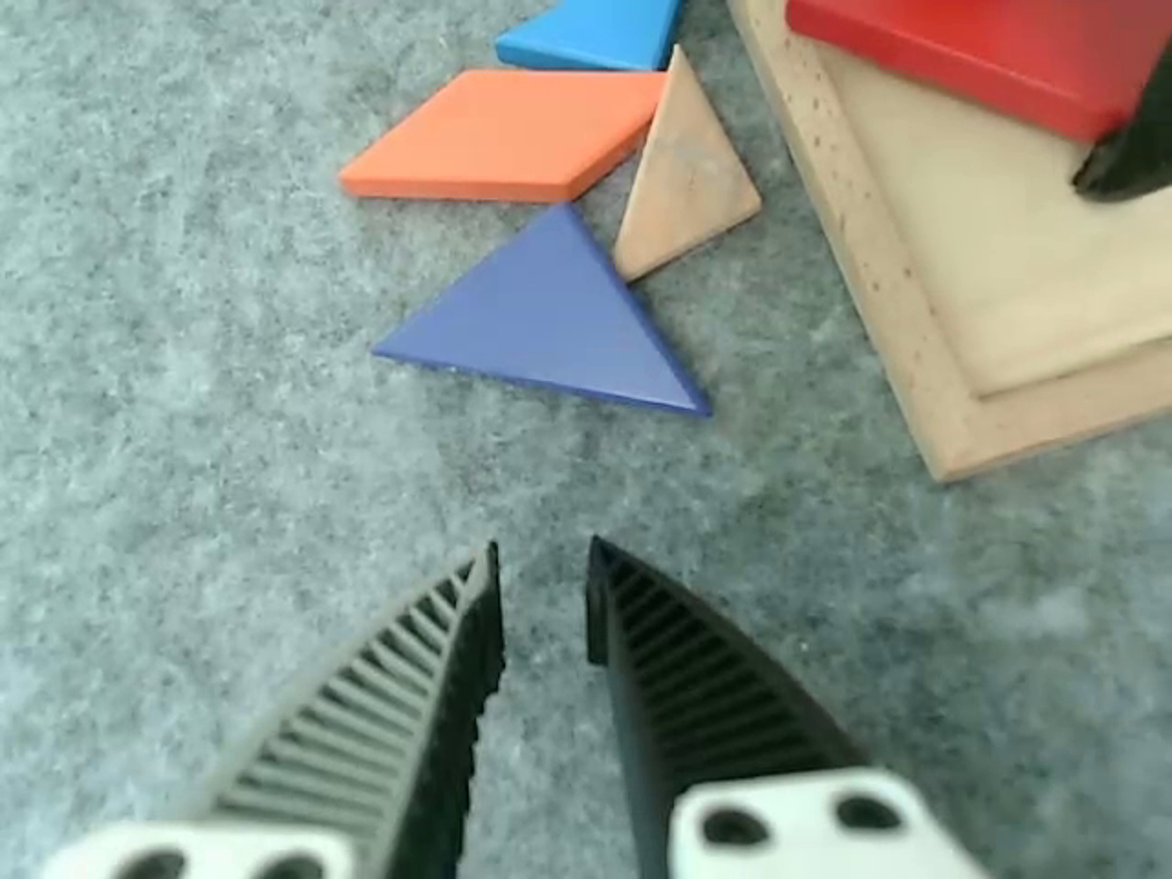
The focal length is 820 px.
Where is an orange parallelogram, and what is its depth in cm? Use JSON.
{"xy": [497, 134], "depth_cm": 16.9}
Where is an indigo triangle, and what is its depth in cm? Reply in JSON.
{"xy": [552, 321], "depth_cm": 15.4}
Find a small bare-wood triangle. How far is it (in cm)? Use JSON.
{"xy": [682, 174], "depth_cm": 15.8}
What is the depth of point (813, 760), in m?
0.084
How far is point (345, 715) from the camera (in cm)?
9.0
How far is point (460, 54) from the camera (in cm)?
18.5
